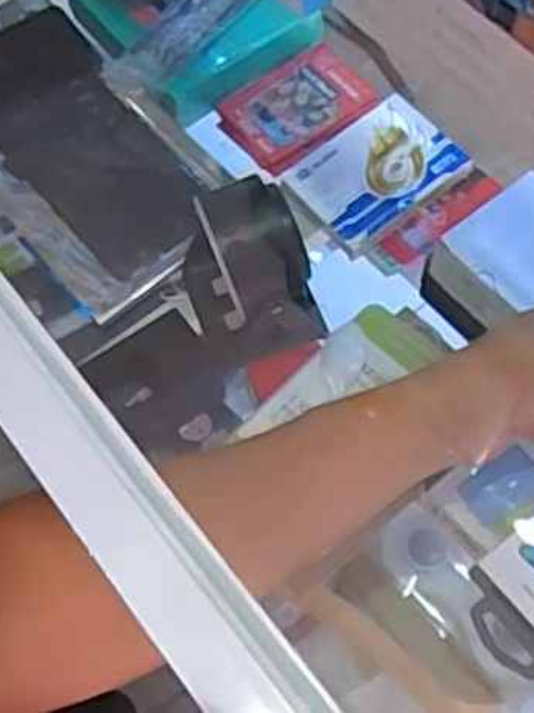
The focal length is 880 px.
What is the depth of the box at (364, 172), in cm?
67.6
